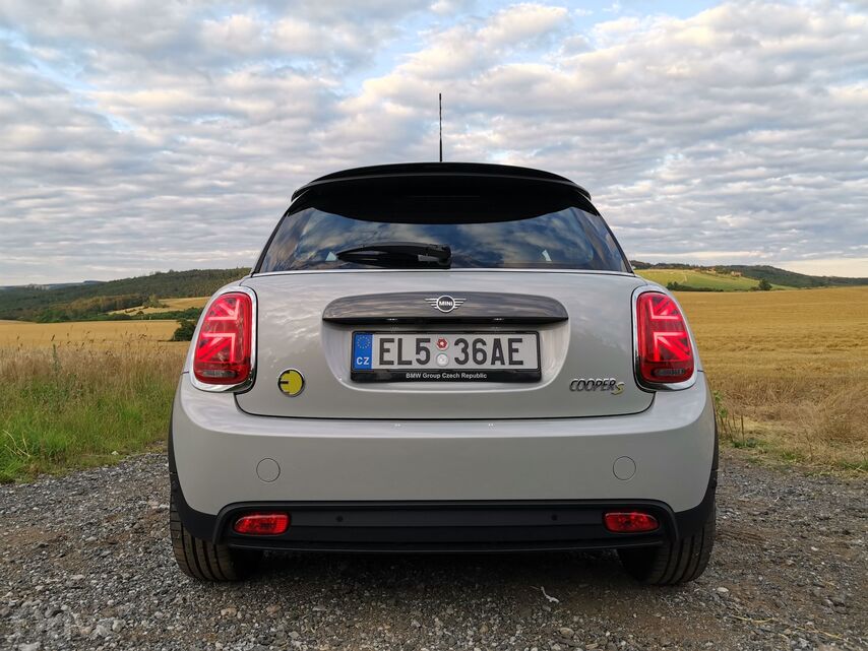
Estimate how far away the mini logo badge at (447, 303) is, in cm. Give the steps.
Edges: (425, 300), (464, 300)
Physical span ≈ 10.9 cm
Span in pixels = 464 - 425 = 39 px
Focal length ≈ 650 px
Depth = focal length * physical span / span in pixels = 650 * 10.9 / 39 = 181.7 cm
